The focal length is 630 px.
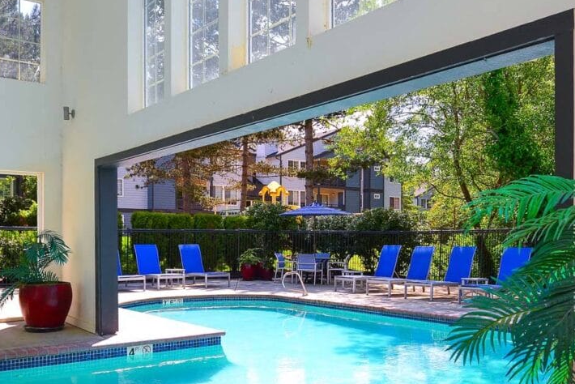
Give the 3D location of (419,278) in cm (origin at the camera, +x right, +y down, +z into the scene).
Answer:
(253, 166, 1188)

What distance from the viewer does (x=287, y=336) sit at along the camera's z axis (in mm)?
8683

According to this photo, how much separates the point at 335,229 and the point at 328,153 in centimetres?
1746

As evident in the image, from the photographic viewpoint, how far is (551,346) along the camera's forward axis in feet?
6.16

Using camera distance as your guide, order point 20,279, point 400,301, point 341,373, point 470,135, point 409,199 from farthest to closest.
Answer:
point 409,199 > point 470,135 > point 400,301 > point 20,279 > point 341,373

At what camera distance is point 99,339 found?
23.6 feet

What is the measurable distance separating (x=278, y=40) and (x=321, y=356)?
394 cm

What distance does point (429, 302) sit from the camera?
35.2 feet

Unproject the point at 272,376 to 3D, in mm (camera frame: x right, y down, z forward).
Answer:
(-155, 1927, 6415)

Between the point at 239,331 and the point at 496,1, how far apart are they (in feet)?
22.3

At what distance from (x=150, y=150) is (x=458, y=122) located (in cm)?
830

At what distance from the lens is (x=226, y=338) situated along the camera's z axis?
27.6ft

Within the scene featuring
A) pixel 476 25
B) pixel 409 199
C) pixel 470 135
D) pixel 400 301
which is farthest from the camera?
pixel 409 199

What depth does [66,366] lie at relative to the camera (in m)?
6.62

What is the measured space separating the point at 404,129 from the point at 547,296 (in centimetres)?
1251

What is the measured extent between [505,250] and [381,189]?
25851 millimetres

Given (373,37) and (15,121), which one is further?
(15,121)

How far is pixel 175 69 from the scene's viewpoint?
6479mm

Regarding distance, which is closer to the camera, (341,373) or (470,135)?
(341,373)

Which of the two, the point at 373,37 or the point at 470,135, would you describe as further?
the point at 470,135

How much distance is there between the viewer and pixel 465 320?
2.07 metres

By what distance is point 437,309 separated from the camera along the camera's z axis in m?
9.84

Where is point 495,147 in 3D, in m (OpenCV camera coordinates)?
(4.00, -0.82, 12.20)
